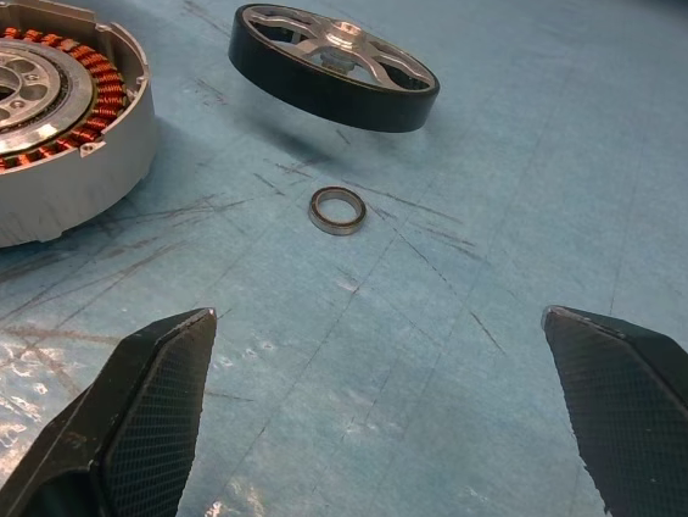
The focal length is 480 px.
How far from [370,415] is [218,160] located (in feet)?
0.35

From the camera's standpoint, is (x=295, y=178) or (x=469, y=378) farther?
(x=295, y=178)

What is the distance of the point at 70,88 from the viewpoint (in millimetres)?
145

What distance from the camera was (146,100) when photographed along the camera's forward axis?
144 millimetres

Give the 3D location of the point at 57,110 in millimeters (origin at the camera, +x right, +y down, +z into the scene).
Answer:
(-84, -44, 138)

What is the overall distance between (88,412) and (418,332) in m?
0.10

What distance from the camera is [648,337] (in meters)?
0.08

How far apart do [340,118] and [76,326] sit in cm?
10.7

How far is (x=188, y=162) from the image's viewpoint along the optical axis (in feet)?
0.57

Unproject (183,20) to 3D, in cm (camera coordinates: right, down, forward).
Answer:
(-7.9, -11.7, 23.2)

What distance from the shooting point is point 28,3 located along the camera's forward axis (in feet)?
0.52

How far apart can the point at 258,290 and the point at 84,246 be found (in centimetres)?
5.5

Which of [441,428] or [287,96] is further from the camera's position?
[287,96]

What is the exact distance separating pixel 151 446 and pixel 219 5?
0.24 meters

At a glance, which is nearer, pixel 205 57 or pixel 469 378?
pixel 469 378

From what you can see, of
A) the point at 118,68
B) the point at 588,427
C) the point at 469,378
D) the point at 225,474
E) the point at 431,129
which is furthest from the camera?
the point at 431,129

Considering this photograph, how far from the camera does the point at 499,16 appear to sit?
301 millimetres

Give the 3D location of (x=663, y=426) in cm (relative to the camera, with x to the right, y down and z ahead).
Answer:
(4.5, 2.4, 6.7)

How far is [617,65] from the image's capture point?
0.953 ft

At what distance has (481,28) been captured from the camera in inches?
11.28

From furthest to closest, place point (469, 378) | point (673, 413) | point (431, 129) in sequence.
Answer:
point (431, 129) → point (469, 378) → point (673, 413)

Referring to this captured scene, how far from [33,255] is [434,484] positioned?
5.15 inches

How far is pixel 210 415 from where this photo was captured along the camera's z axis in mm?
119
